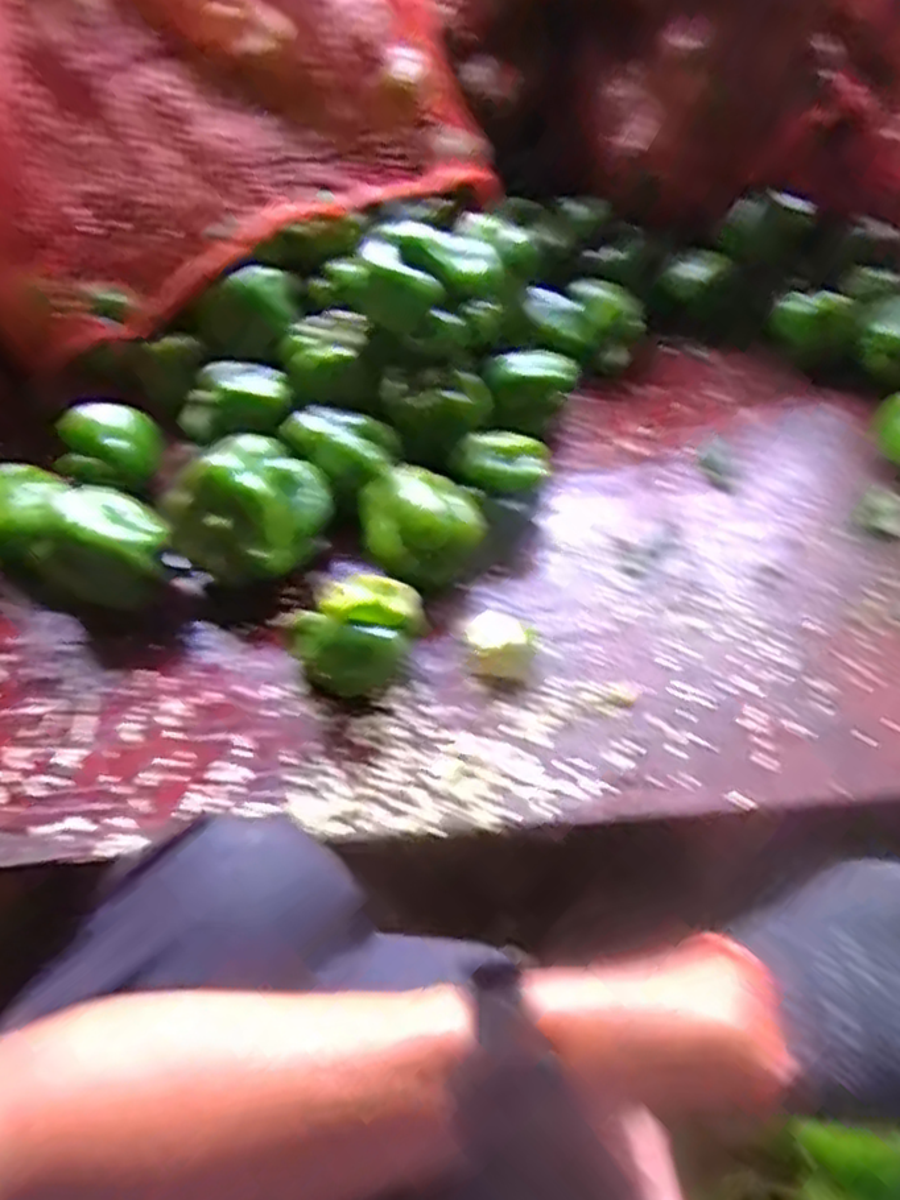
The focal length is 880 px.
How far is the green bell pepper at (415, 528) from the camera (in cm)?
63.6
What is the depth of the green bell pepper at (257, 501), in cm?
64.1
